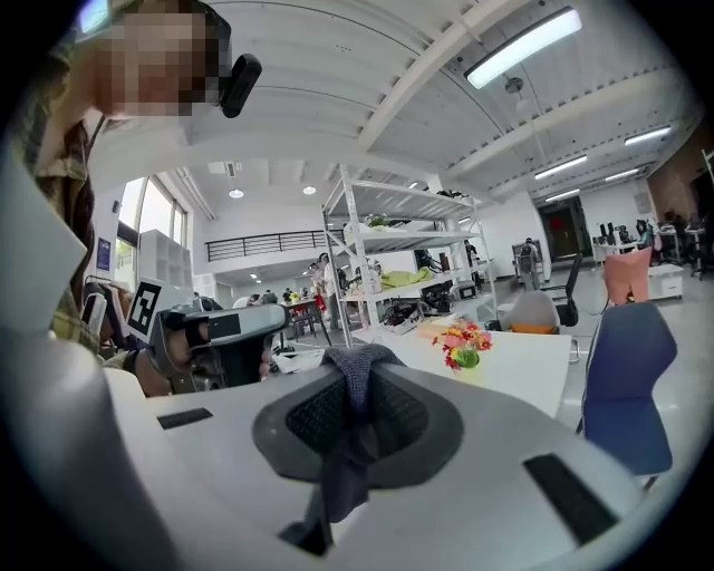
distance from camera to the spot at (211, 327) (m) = 0.13
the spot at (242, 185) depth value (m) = 5.24
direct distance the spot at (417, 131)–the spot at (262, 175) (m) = 5.97
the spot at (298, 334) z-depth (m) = 3.22
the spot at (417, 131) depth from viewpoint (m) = 1.74
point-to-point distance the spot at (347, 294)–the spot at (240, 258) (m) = 6.55
